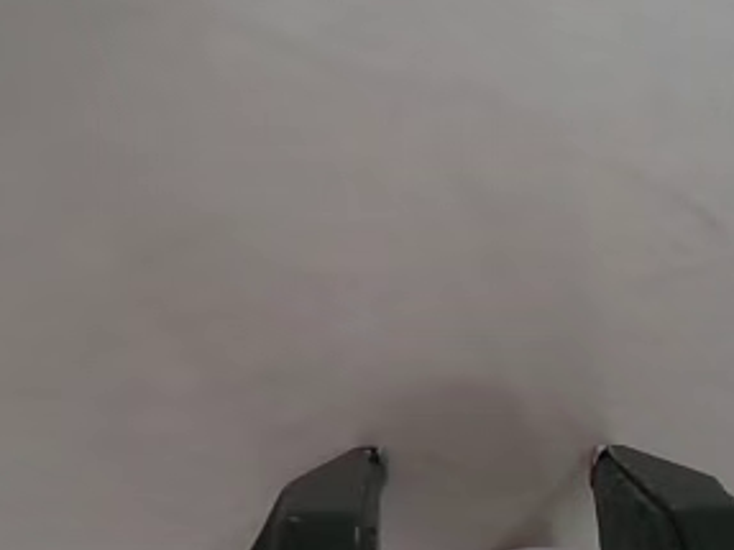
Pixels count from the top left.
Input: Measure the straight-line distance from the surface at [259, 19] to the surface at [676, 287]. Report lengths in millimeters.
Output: Looks like 44 mm.
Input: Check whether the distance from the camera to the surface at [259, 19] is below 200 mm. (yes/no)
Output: yes
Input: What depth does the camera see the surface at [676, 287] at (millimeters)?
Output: Close to 94 mm.
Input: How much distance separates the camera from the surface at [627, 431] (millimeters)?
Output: Approximately 101 mm.
